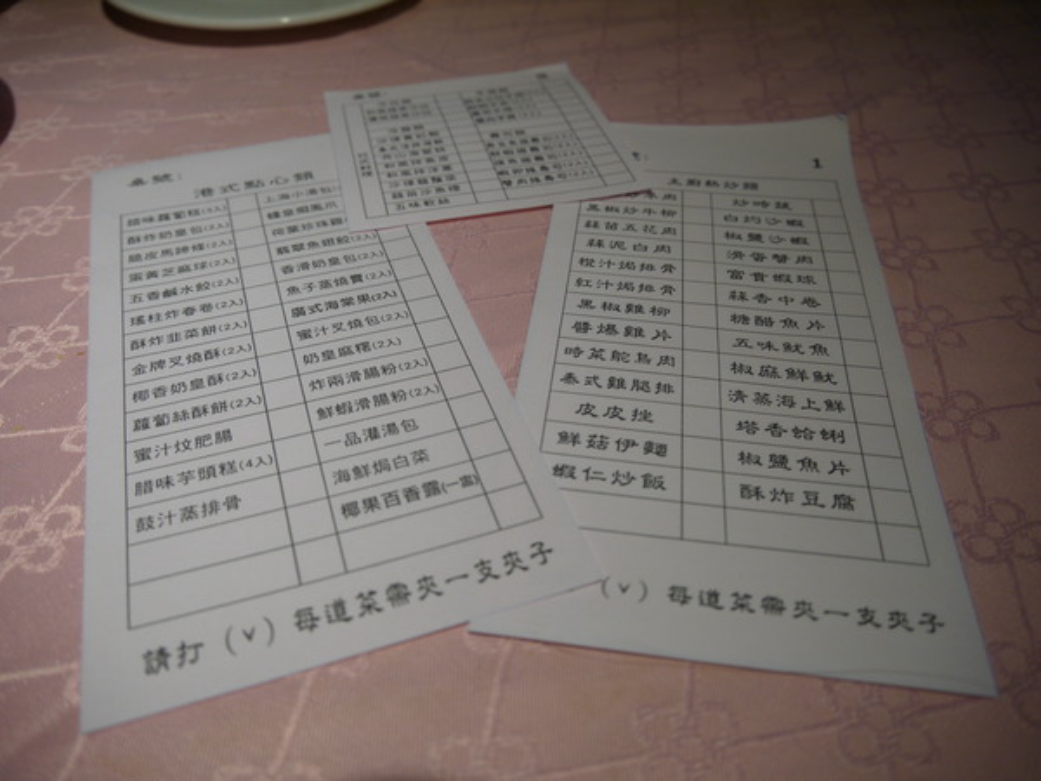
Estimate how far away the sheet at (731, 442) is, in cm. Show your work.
Opposite edges: (738, 124), (738, 666)
Actual size: about 15.2 cm
Size in pixels = 666 - 124 = 542 px
Focal length: about 840 px
Depth = focal length * actual size / size in pixels = 840 * 15.2 / 542 = 23.6 cm
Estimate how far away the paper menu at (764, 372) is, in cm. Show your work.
Opposite edges: (743, 126), (743, 667)
Actual size: about 15.2 cm
Size in pixels = 667 - 126 = 541 px
Depth = focal length * actual size / size in pixels = 840 * 15.2 / 541 = 23.6 cm
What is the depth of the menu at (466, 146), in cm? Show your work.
Opposite edges: (337, 178), (625, 144)
Actual size: about 10.7 cm
Size in pixels = sqrt((625 - 337)^2 + (178 - 144)^2) = 290 px
Depth = focal length * actual size / size in pixels = 840 * 10.7 / 290 = 31.0 cm
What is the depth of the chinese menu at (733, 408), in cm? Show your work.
Opposite edges: (748, 124), (748, 668)
Actual size: about 15.2 cm
Size in pixels = 668 - 124 = 544 px
Depth = focal length * actual size / size in pixels = 840 * 15.2 / 544 = 23.5 cm
